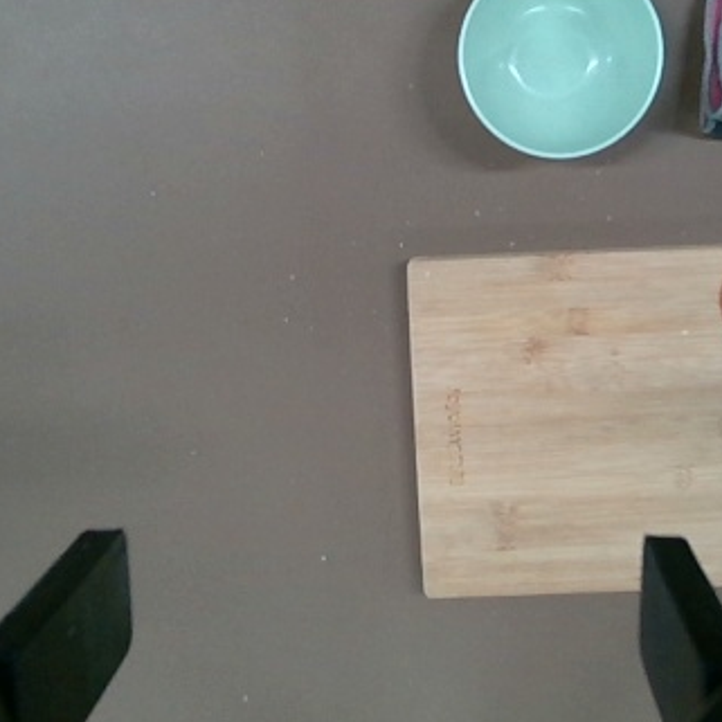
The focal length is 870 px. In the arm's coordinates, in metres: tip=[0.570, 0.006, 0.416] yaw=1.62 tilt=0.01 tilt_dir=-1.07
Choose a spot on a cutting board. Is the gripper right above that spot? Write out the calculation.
Cutting board: at (588, 392)
Going straight down, the gripper lands at: (436, 253)
Offset right in the picture ≈ 0.100 m
Offset up in the picture ≈ -0.093 m
Picture right, in the arm's axes = (cos(yaw), sin(yaw)) = (cos(1.62), sin(1.62)) = (-0.049, 0.999)
Picture up, in the arm's axes = (-sin(yaw), cos(yaw)) = (-0.999, -0.049)
Move = offset right × picture right + offset up × picture up = 0.100 × (-0.049, 0.999) + (-0.093) × (-0.999, -0.049) = (0.088, 0.104) m
Target = tip + move = (0.570, 0.006) + (0.088, 0.104) = (0.658, 0.110) m
Distance to move = √(0.088² + 0.104²) = 0.136 m
Lined up (within 0.02 m)? 0.136 ≥ 0.02, so no
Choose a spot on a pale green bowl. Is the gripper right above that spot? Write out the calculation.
Pale green bowl: at (563, 46)
Going straight down, the gripper lands at: (436, 253)
Offset right in the picture ≈ 0.082 m
Offset up in the picture ≈ 0.133 m
Picture right, in the arm's axes = (cos(yaw), sin(yaw)) = (cos(1.62), sin(1.62)) = (-0.049, 0.999)
Picture up, in the arm's axes = (-sin(yaw), cos(yaw)) = (-0.999, -0.049)
Move = offset right × picture right + offset up × picture up = 0.082 × (-0.049, 0.999) + 0.133 × (-0.999, -0.049) = (-0.137, 0.075) m
Target = tip + move = (0.570, 0.006) + (-0.137, 0.075) = (0.433, 0.081) m
Distance to move = √((-0.137)² + 0.075²) = 0.156 m
Lined up (within 0.02 m)? 0.156 ≥ 0.02, so no
